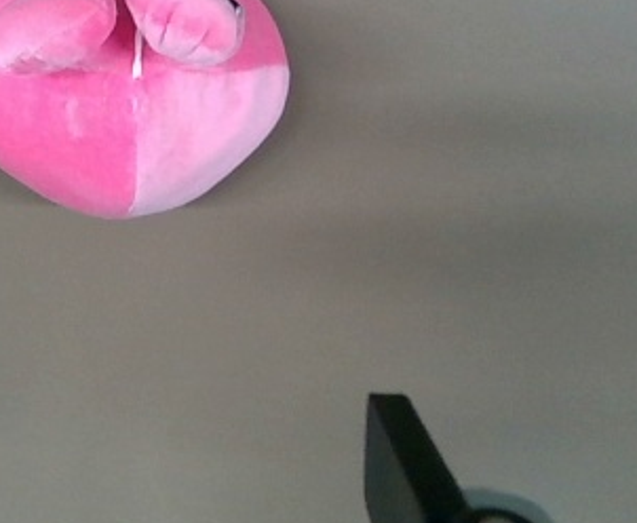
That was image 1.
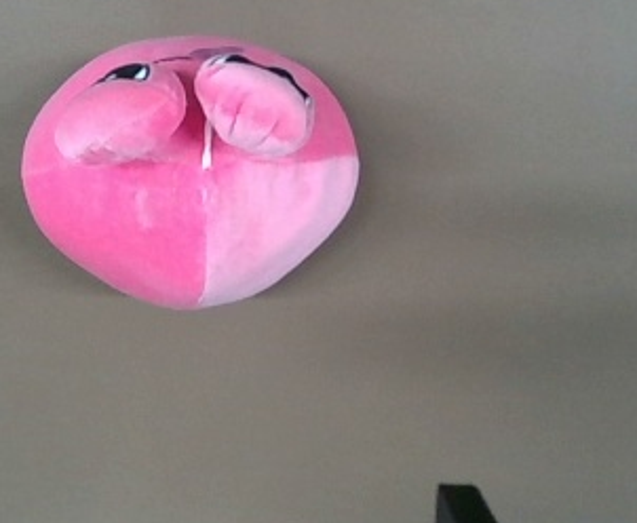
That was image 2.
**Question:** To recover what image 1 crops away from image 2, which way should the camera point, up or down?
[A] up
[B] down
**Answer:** A

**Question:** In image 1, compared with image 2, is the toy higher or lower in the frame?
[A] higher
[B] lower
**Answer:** A

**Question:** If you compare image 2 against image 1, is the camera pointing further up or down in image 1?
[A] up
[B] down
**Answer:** B

